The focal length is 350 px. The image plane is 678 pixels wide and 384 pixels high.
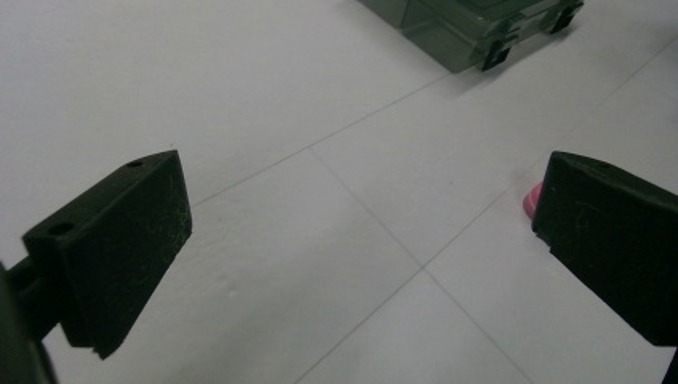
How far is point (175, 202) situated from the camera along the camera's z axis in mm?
83

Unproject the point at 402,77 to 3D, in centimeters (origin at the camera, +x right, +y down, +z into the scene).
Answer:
(4.6, -8.5, 25.6)

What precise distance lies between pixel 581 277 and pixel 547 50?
0.312 m

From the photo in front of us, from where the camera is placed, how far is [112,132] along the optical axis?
0.186 meters

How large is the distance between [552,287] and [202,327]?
0.171m

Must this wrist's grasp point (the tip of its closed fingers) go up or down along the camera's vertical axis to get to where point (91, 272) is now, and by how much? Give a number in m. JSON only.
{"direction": "down", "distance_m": 0.018}

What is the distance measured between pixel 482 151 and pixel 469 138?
0.040 feet

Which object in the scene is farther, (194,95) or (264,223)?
(194,95)

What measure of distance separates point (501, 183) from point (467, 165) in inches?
0.90

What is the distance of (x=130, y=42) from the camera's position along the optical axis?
22.9 cm

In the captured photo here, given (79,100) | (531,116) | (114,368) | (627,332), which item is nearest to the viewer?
(114,368)

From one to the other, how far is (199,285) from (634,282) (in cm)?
14.6

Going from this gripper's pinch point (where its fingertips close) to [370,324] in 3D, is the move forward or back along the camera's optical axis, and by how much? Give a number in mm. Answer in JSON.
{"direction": "forward", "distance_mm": 45}

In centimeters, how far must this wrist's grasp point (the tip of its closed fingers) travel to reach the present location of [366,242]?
7.4

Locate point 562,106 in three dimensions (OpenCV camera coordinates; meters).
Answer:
(0.175, -0.067, 0.270)

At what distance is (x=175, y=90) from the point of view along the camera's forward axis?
0.212m

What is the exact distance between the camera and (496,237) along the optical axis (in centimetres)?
19.0

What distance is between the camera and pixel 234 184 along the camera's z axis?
7.12 inches

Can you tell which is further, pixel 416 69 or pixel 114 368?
pixel 416 69

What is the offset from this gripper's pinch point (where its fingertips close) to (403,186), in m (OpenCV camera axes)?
(0.032, 0.001, 0.091)

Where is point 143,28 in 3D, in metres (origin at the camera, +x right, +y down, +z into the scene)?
(-0.136, -0.114, 0.239)

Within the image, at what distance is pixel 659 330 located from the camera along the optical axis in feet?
0.202

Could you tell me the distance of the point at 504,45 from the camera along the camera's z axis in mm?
257

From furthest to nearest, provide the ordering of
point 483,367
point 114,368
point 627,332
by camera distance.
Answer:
1. point 627,332
2. point 483,367
3. point 114,368

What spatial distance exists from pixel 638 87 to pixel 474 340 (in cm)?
30.1

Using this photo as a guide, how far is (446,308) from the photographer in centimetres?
16.3

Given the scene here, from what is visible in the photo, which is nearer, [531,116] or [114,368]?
[114,368]
